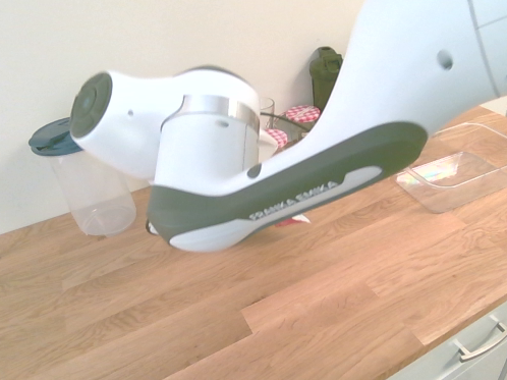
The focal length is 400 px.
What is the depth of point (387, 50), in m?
0.246
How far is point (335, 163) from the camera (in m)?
0.271
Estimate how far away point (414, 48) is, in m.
0.238
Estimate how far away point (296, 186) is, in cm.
29.1
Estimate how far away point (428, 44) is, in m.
0.235
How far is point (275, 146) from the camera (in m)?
0.575
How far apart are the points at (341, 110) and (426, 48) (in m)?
0.062
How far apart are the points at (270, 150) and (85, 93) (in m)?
0.253
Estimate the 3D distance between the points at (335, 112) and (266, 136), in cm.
28.2
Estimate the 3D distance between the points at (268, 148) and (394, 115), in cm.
33.1
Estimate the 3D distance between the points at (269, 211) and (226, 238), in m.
0.059
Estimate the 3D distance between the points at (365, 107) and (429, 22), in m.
0.059
